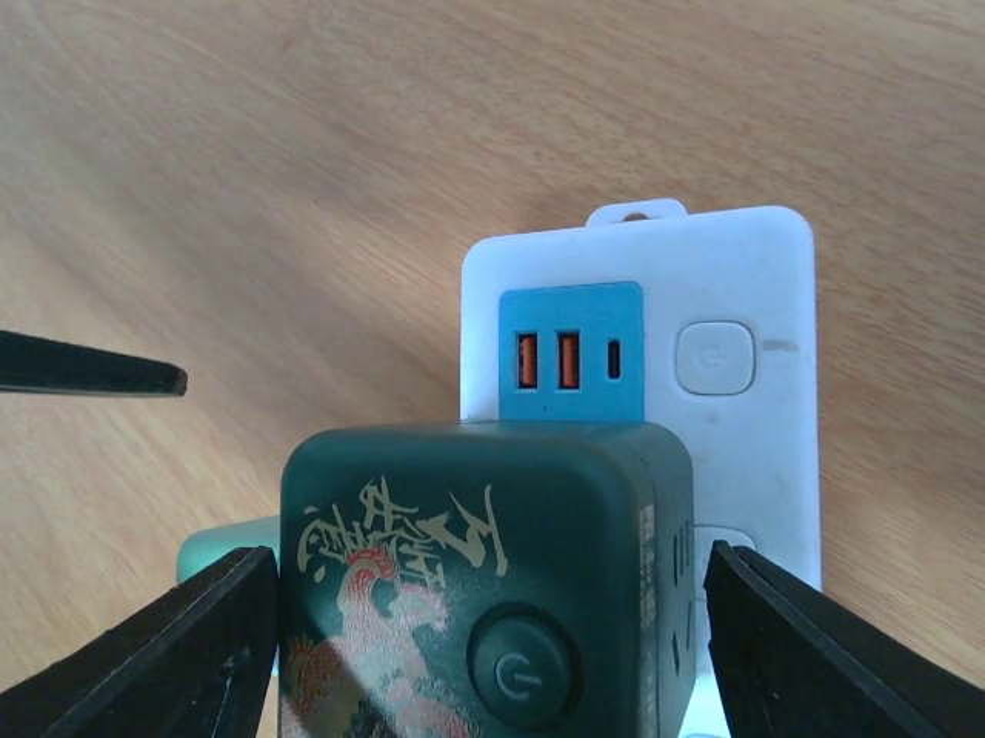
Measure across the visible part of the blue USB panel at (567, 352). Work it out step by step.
Physical size ≈ 3.3 cm
Opposite edges: (499, 352), (642, 352)
Apparent size = 642 - 499 = 143 px
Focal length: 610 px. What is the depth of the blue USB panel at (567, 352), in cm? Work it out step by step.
Depth = focal length × physical size / apparent size = 610 × 3.3 / 143 = 14.1 cm
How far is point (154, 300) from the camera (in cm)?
24.1
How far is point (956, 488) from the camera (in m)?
0.129
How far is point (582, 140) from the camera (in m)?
0.169
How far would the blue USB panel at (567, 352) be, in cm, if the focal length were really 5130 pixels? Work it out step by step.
Depth = focal length × physical size / apparent size = 5130 × 3.3 / 143 = 118.4 cm
